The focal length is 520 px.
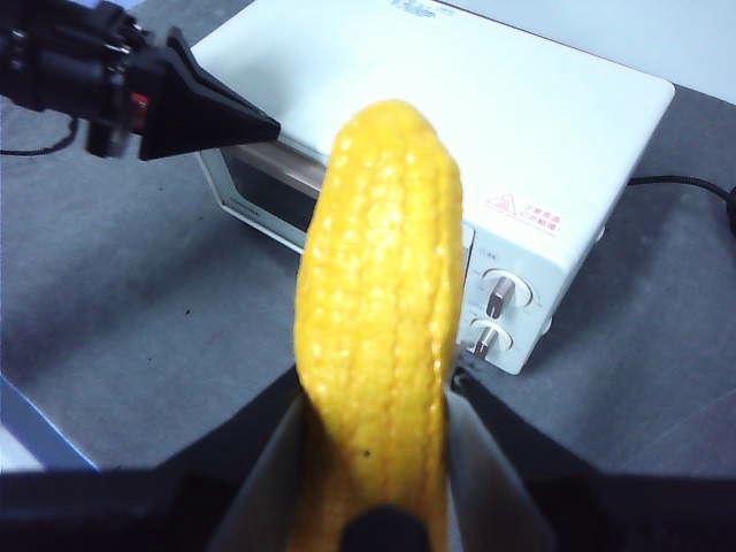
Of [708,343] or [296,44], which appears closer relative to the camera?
[296,44]

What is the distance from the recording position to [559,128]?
38.3cm

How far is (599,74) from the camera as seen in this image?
41.4 cm

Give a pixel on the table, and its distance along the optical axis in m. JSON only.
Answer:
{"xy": [151, 334], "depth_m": 0.529}

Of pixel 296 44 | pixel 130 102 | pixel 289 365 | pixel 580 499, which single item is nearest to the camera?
pixel 580 499

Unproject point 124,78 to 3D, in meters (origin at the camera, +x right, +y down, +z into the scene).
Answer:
(-0.156, -0.121, 0.323)

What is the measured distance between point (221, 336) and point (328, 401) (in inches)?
17.61

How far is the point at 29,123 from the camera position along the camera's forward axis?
2.343 ft

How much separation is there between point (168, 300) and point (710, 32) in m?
0.73

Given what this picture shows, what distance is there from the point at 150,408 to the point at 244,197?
233mm

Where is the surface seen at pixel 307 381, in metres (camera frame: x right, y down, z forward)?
(-0.015, 0.023, 0.110)

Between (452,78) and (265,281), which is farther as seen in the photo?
(265,281)

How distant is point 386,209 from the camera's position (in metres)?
0.10

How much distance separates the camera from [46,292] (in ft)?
1.83

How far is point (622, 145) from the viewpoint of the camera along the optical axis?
0.37 meters

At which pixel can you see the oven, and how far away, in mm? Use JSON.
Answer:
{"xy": [483, 115], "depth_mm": 394}

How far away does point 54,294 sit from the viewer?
55.7cm

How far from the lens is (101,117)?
0.33 m

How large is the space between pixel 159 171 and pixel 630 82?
532 millimetres

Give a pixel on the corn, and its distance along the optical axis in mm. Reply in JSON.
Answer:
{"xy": [380, 289], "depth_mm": 104}
